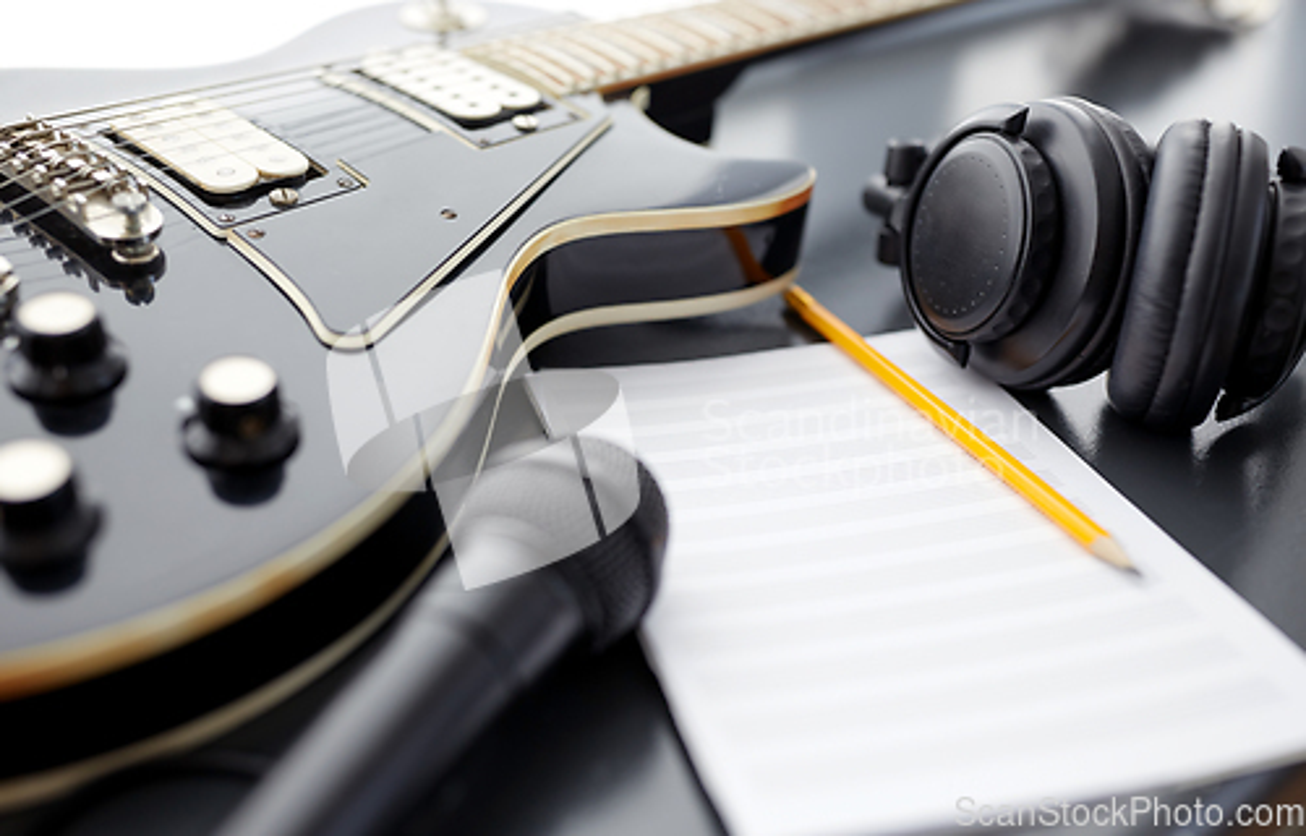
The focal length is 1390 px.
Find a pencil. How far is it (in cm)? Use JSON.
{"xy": [962, 432], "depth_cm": 43.2}
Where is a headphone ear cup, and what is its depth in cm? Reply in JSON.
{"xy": [1192, 273], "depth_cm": 37.8}
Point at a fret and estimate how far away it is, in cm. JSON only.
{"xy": [602, 48], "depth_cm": 57.1}
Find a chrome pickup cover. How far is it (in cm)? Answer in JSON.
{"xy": [210, 144], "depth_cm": 45.4}
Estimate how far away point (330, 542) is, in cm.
33.0
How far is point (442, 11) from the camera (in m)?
0.600
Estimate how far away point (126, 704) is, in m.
0.311
